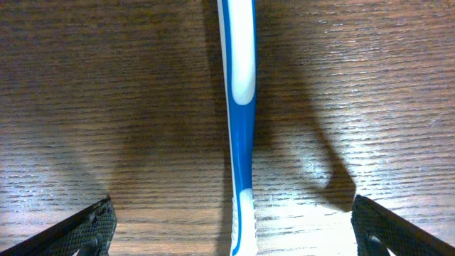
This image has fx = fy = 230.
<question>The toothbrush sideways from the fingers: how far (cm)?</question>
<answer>right 0.3 cm</answer>
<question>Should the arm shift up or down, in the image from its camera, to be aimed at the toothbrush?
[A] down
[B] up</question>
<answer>B</answer>
